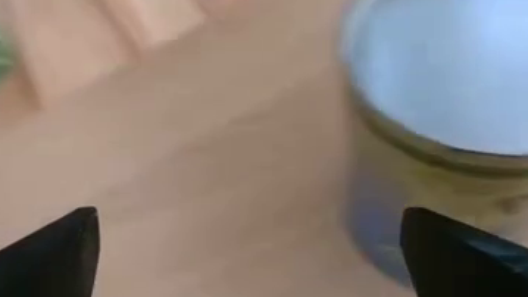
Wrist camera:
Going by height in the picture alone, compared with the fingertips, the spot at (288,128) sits higher.
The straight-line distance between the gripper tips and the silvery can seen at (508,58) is 2.7 in.
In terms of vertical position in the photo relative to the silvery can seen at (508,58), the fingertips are further down.
